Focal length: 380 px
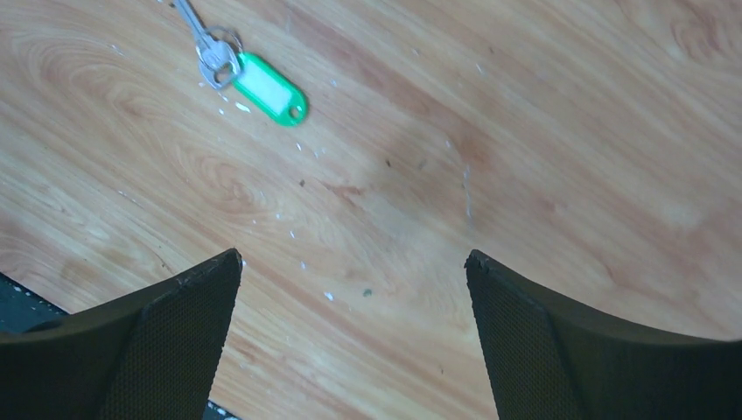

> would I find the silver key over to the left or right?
left
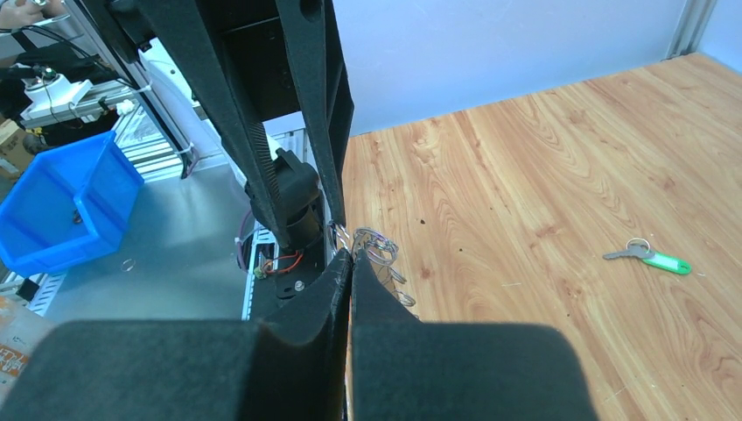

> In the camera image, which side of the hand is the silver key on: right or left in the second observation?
right
